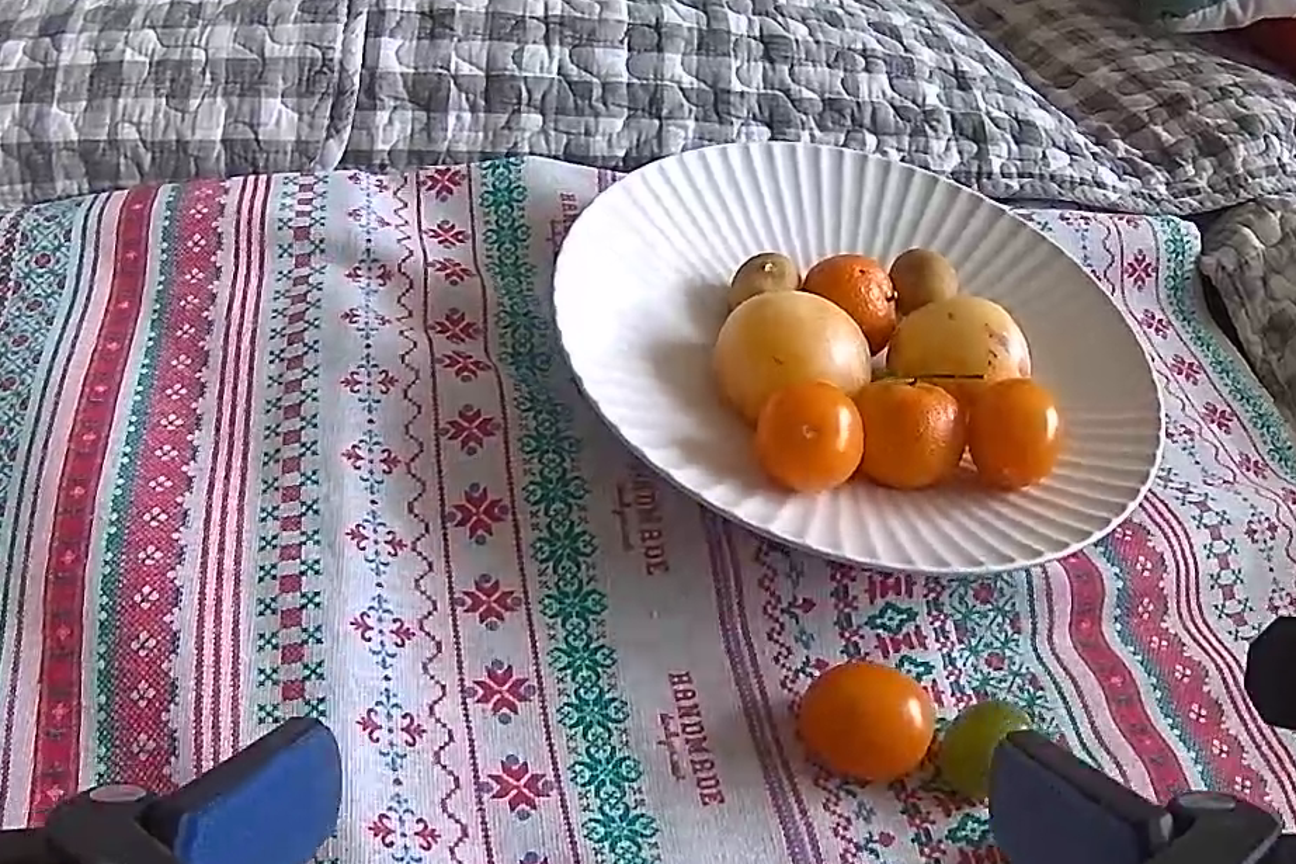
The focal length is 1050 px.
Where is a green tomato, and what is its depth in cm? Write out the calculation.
Pixel: (965, 746)
Opposite edges: (950, 786), (1003, 702)
Apparent span = √((1003 − 950)² + (786 − 702)²) = 99 px
Physical span ≈ 2.6 cm
Depth = focal length × physical span / apparent span = 1050 × 2.6 / 99 = 27.6 cm
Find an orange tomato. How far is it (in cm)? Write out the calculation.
Pixel: (864, 721)
Opposite edges: (802, 700), (930, 742)
Apparent span = √((930 − 802)² + (742 − 700)²) = 135 px
Physical span ≈ 3.6 cm
Depth = focal length × physical span / apparent span = 1050 × 3.6 / 135 = 28.0 cm
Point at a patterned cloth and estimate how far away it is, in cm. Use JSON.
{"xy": [1184, 118], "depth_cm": 47.8}
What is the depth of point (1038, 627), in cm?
31.3
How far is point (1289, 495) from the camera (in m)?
0.36
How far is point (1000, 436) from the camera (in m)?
0.31
